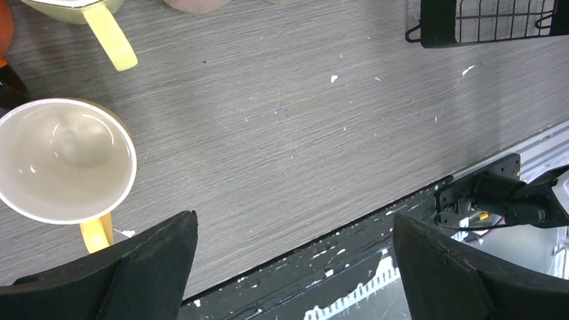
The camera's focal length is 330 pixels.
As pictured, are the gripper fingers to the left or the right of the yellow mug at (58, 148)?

right

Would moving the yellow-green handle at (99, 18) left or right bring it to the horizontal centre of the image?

right

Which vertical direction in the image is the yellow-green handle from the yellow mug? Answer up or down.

up

